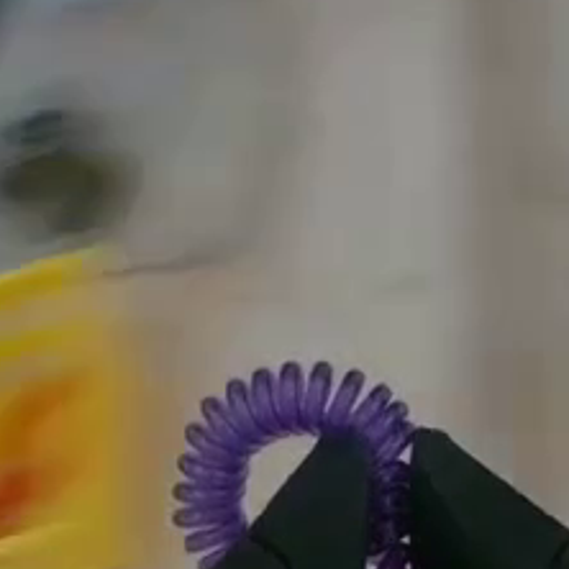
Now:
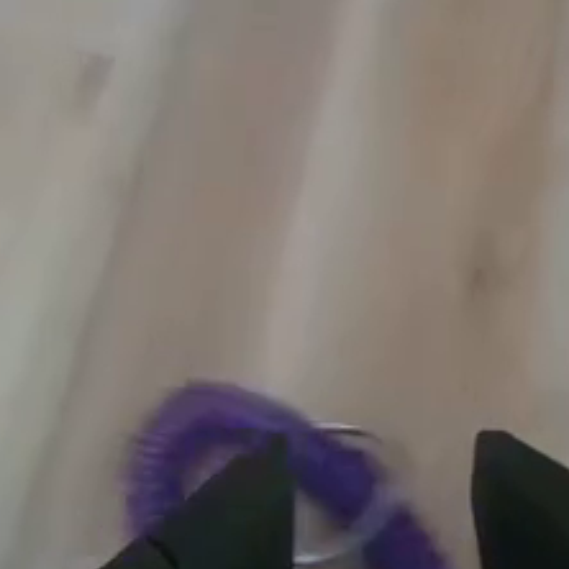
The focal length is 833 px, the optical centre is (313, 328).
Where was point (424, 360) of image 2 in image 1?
out of view
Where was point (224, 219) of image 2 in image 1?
hidden
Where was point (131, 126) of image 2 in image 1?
hidden
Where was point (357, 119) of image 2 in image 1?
[554, 445]
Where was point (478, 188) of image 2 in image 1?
out of view
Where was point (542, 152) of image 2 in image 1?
out of view
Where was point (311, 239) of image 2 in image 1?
hidden
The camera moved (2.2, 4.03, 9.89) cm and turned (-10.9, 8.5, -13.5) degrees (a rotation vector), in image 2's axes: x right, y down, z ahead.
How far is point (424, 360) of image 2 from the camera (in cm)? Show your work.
In image 1: out of view, so can't triangulate
Estimated depth ~ 14.3 cm
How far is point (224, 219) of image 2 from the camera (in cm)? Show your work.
In image 1: hidden, so can't triangulate
Estimated depth ~ 15.9 cm
